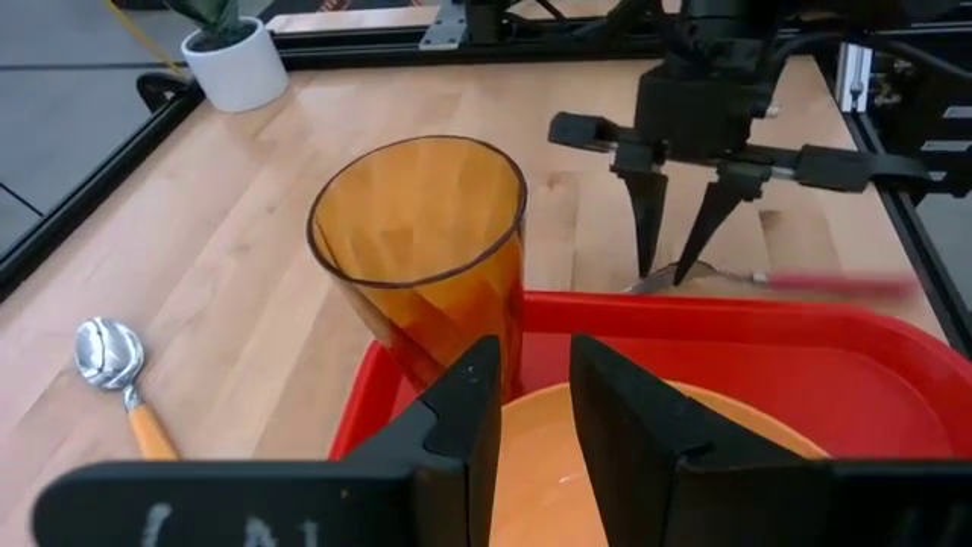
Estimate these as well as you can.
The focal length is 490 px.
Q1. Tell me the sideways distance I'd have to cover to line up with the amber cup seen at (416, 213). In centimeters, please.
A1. 4.7 cm to the left

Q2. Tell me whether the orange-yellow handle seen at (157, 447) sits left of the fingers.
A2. yep

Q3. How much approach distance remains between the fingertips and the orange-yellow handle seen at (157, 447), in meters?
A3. about 0.161 m

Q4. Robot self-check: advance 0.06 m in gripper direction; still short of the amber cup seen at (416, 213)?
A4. yep

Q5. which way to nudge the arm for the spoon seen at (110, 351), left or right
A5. left

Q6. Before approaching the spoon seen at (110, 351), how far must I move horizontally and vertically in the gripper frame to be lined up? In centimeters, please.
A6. 28.3 cm to the left / 11.3 cm down

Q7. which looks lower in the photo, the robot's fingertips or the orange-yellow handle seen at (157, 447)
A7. the orange-yellow handle seen at (157, 447)

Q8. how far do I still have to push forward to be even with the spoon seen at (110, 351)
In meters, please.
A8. about 0.212 m

